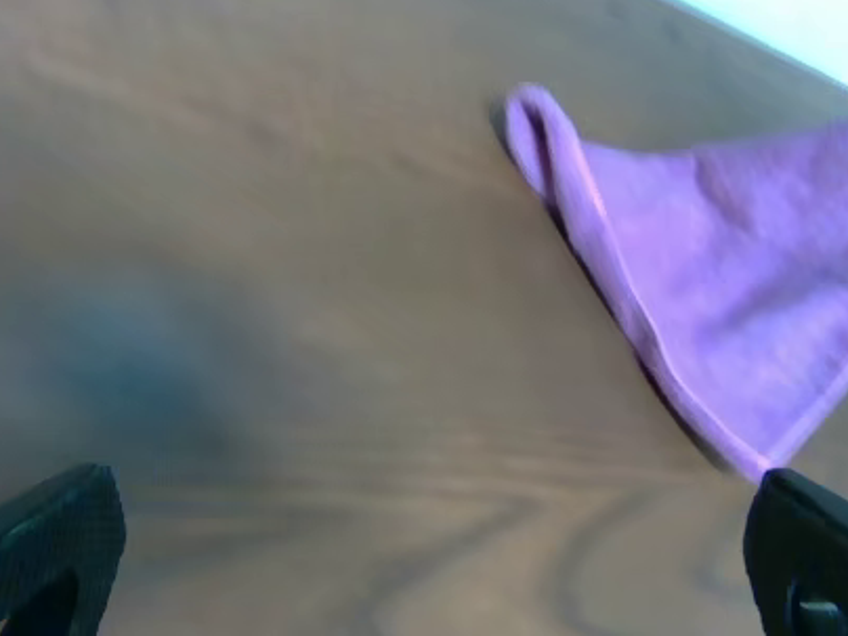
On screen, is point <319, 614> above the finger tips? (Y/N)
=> N.
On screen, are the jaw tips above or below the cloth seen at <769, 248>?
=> The jaw tips appear below the cloth seen at <769, 248> in the camera image.
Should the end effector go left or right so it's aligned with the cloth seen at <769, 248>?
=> The cloth seen at <769, 248>? right.
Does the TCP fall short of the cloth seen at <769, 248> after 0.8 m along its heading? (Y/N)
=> N
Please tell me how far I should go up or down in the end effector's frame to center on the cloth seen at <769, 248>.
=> It's 0.110 m down in the gripper's frame.
